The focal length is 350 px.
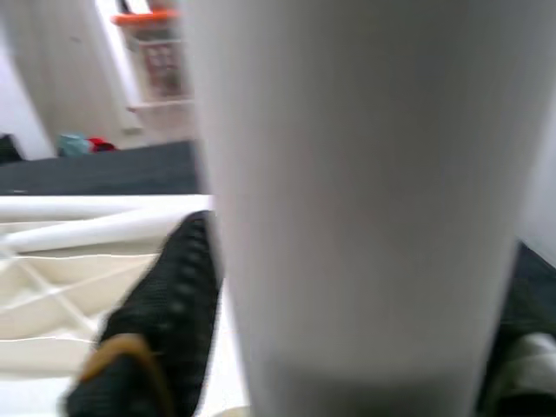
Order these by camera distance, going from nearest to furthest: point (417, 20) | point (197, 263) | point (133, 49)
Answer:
point (417, 20), point (197, 263), point (133, 49)

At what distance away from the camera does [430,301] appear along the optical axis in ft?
0.171

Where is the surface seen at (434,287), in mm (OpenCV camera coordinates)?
(23, 12, 51)

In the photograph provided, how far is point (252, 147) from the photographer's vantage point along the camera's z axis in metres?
0.045

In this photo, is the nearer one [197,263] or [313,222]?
[313,222]

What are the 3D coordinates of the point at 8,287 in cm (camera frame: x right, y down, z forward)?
(-24.0, 7.5, 31.0)

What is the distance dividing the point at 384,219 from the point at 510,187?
19 mm

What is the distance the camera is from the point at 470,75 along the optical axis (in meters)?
0.038

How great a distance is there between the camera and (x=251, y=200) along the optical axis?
1.91 inches

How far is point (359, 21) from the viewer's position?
0.119 feet

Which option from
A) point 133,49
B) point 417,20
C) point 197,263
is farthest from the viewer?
point 133,49

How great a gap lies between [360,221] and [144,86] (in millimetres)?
1018

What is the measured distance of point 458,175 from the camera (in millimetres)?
43

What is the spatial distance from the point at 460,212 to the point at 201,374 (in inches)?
2.11

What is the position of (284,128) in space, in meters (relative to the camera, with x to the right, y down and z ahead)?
(0.001, -0.009, 0.042)

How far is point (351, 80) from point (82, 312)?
0.302 m

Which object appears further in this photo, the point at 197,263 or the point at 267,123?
the point at 197,263

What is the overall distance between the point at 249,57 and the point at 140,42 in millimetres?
991

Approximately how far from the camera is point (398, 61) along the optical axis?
0.122ft

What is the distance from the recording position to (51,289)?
0.302 meters

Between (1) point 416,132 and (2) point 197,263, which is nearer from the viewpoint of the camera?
(1) point 416,132

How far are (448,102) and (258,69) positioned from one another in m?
0.022

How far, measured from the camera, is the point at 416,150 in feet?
0.135
